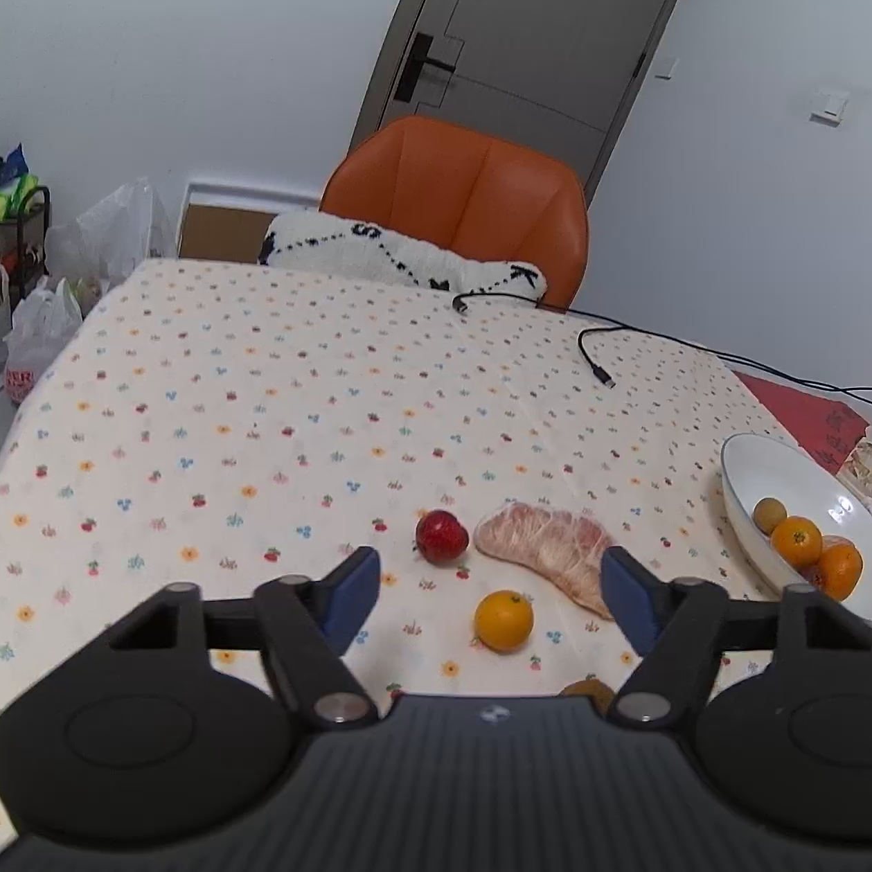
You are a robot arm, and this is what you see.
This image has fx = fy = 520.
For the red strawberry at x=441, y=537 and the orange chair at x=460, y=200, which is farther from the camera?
the orange chair
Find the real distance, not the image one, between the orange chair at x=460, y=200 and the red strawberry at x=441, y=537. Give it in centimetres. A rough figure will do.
around 80cm
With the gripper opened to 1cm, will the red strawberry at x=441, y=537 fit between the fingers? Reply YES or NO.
NO
